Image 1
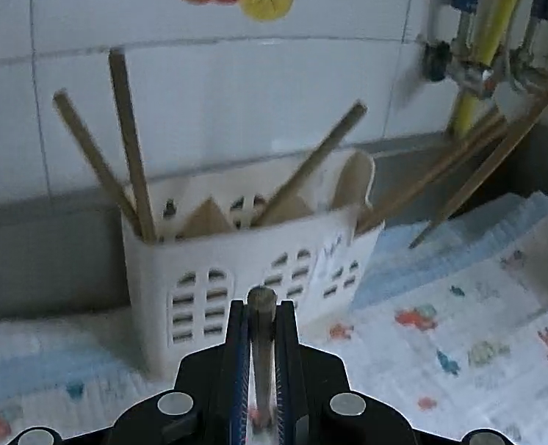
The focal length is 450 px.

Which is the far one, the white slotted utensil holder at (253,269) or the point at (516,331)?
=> the point at (516,331)
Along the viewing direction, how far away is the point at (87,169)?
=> ~322mm
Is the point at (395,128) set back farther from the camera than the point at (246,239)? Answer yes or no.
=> yes
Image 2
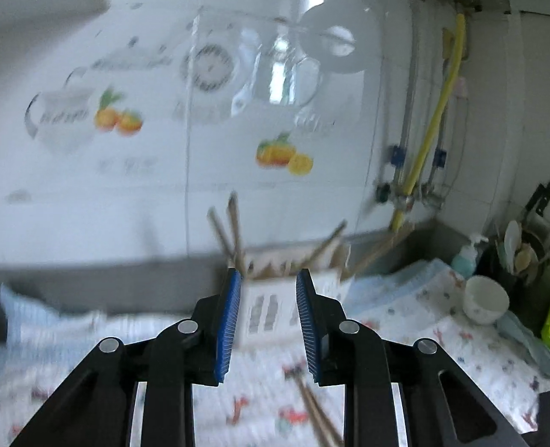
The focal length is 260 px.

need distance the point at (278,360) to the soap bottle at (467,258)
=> ~495mm
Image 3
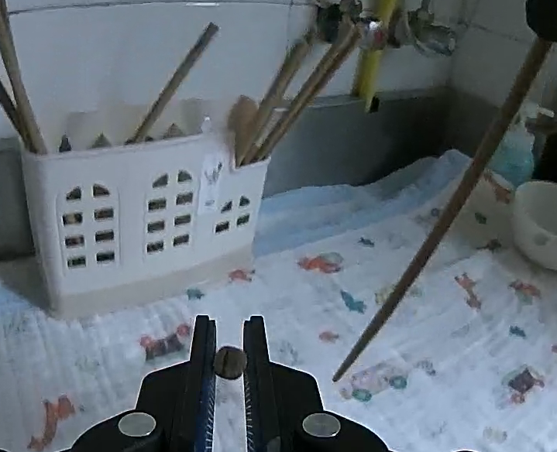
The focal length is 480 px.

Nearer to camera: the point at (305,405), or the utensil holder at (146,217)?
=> the point at (305,405)
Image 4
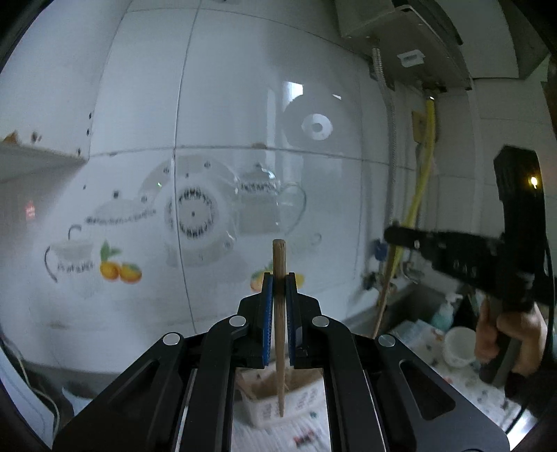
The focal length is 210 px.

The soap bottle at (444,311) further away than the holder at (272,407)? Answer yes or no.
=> yes
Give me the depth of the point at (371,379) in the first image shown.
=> ~349mm
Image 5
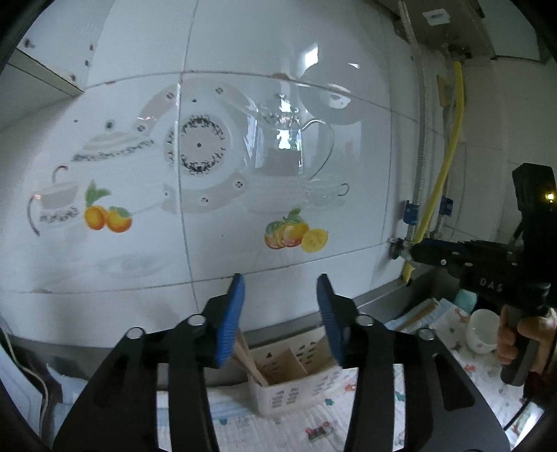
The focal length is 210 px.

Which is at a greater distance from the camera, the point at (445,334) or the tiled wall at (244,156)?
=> the point at (445,334)
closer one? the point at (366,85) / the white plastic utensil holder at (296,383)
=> the white plastic utensil holder at (296,383)
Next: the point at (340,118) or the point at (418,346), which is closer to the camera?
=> the point at (418,346)
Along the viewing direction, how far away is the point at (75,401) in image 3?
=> ~278mm
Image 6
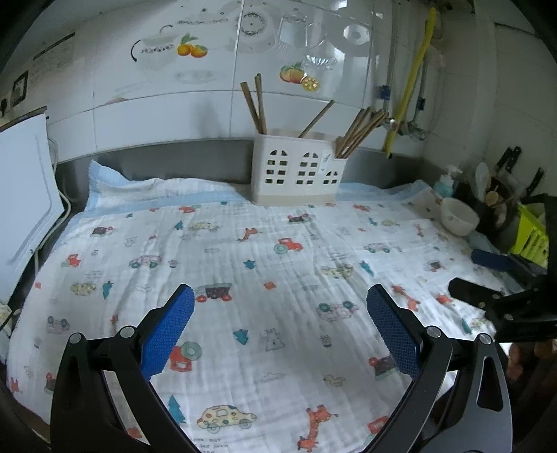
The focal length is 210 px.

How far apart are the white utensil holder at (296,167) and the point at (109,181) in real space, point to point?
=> ~393mm
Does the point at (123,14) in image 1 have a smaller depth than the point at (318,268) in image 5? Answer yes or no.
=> yes
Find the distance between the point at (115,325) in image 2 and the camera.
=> ~320mm
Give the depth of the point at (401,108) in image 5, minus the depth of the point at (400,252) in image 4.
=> -150mm
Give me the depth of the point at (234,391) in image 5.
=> ~276mm
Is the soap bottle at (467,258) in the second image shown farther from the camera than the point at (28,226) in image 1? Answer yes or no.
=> yes
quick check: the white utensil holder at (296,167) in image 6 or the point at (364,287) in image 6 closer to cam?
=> the point at (364,287) in image 6
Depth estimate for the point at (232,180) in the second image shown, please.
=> ~369mm
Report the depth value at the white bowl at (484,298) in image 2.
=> ~452mm
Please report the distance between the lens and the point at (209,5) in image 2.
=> ~247mm
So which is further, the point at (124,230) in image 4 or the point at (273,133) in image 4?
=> the point at (273,133) in image 4
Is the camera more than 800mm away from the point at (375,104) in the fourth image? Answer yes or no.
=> no
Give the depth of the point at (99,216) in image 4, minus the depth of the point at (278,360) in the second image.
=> -153mm
